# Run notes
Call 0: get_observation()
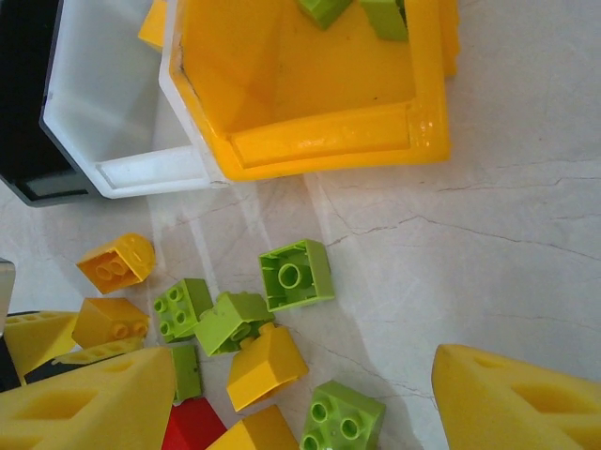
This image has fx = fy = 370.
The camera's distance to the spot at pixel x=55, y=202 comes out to 0.31 m.
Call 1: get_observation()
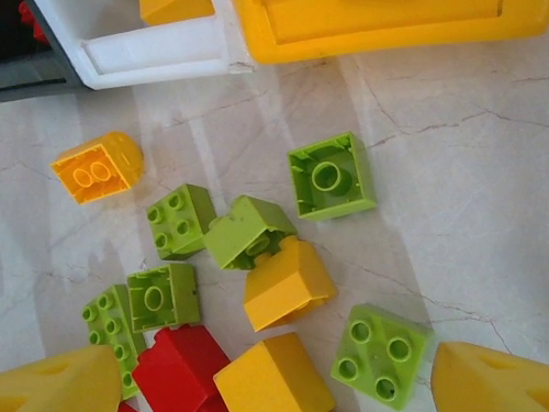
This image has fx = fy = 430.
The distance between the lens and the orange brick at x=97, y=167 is 0.26 m.
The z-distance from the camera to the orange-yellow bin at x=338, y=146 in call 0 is 0.17 m.
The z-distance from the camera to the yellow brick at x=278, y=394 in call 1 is 0.18 m.
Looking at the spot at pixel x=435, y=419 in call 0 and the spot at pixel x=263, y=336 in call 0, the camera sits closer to the spot at pixel x=435, y=419 in call 0.
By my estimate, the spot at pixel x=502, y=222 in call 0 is 0.17 m from the camera.
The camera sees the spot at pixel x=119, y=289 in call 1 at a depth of 0.26 m.
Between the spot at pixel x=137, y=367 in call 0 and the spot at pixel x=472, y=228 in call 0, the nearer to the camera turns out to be the spot at pixel x=137, y=367 in call 0.
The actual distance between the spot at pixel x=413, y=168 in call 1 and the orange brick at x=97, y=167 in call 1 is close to 0.18 m.
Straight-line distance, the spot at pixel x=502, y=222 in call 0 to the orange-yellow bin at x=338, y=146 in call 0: 0.08 m.
